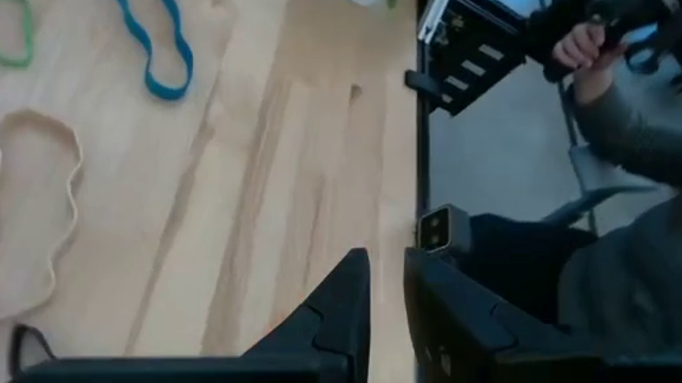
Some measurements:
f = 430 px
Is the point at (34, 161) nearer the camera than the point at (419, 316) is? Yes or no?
no
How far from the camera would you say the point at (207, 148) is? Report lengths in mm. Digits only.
364
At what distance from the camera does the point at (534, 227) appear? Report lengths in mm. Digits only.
882
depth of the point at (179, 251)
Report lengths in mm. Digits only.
317
